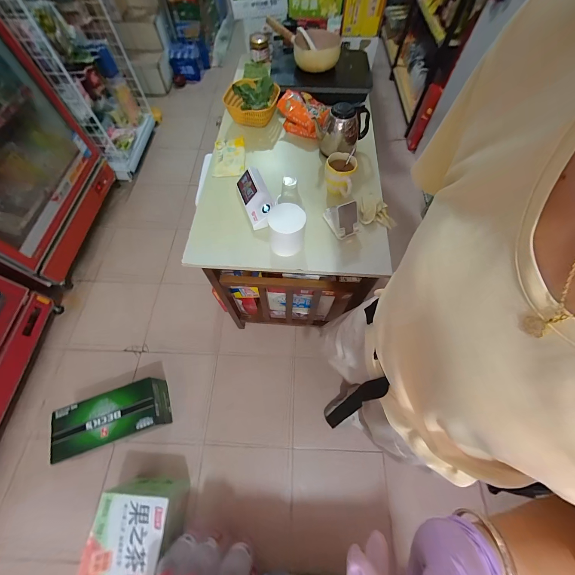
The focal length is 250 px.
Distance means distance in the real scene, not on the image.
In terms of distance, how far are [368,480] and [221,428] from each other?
2.256 ft

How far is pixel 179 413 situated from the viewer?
1.204 meters

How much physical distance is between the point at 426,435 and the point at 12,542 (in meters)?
1.847

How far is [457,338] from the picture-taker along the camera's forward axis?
22.1cm

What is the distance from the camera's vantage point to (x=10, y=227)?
4.322ft

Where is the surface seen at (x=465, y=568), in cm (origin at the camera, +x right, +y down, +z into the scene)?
(11.0, 17.3, 15.6)

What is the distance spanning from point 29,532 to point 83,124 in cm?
216.8

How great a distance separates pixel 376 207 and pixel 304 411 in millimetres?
974

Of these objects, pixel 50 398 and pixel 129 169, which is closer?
pixel 50 398

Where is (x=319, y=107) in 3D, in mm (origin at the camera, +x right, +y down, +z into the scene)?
(116, -653, 921)

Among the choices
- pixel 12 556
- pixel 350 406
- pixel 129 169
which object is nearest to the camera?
pixel 350 406

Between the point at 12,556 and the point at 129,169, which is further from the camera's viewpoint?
the point at 129,169

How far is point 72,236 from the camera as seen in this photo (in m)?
1.613

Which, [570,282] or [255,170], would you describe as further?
[255,170]

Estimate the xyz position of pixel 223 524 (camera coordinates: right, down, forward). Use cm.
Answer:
(-25.5, 93.9, 100.7)

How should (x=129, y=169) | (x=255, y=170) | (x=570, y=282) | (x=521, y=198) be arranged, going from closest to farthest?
1. (x=570, y=282)
2. (x=521, y=198)
3. (x=255, y=170)
4. (x=129, y=169)

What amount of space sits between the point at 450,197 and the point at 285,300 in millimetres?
897

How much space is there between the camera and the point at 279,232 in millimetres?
668

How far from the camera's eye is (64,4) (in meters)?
1.514

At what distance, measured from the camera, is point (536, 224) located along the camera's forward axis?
0.175m

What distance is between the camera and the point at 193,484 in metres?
1.069

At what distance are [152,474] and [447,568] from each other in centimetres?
136.2

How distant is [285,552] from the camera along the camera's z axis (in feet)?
3.292
